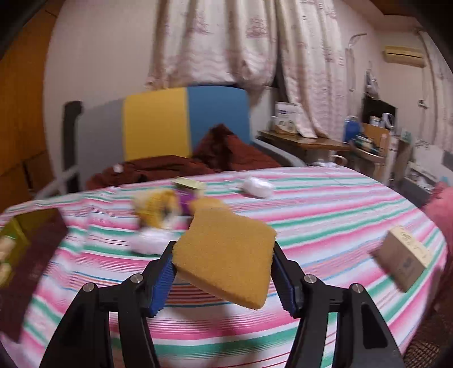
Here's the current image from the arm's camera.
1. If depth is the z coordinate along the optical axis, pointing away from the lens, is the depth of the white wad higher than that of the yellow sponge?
yes
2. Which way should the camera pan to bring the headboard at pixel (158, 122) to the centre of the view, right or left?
left
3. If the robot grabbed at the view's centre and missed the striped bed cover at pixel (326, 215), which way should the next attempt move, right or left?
right
